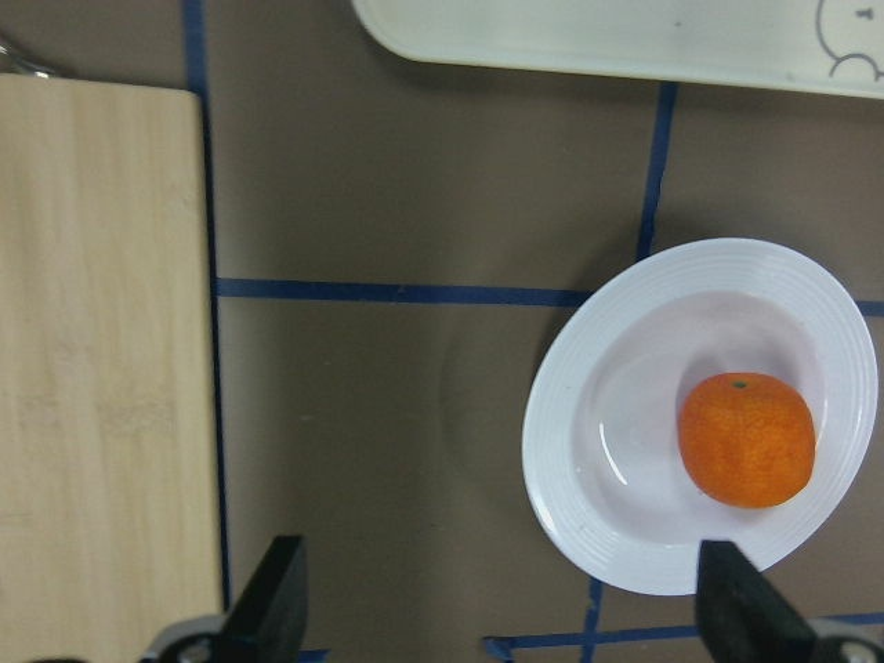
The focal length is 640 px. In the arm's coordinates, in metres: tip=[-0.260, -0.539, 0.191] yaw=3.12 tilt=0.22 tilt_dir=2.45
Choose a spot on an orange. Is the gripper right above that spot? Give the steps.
Orange: at (747, 441)
Where the gripper would land: (405, 347)
Gap right in the picture ≈ 0.172 m
Gap up in the picture ≈ -0.046 m
Picture right, in the arm's axes = (cos(yaw), sin(yaw)) = (cos(3.12), sin(3.12)) = (-1.000, 0.022)
Picture up, in the arm's axes = (-sin(yaw), cos(yaw)) = (-0.022, -1.000)
Move = gap right × picture right + gap up × picture up = 0.172 × (-1.000, 0.022) + (-0.046) × (-0.022, -1.000) = (-0.171, 0.050) m
Target = tip + move = (-0.260, -0.539) + (-0.171, 0.050) = (-0.431, -0.489) m
Distance to move = √((-0.171)² + 0.050²) = 0.178 m
Lined up (within 0.02 m)? 0.178 ≥ 0.02, so no
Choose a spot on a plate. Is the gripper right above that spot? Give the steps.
Plate: at (710, 307)
Where the gripper would land: (405, 347)
Gap right in the picture ≈ 0.172 m
Gap up in the picture ≈ 0.018 m
Picture right, in the arm's axes = (cos(yaw), sin(yaw)) = (cos(3.12), sin(3.12)) = (-1.000, 0.022)
Picture up, in the arm's axes = (-sin(yaw), cos(yaw)) = (-0.022, -1.000)
Move = gap right × picture right + gap up × picture up = 0.172 × (-1.000, 0.022) + 0.018 × (-0.022, -1.000) = (-0.172, -0.014) m
Target = tip + move = (-0.260, -0.539) + (-0.172, -0.014) = (-0.432, -0.553) m
Distance to move = √((-0.172)² + (-0.014)²) = 0.173 m
Lined up (within 0.02 m)? 0.173 ≥ 0.02, so no
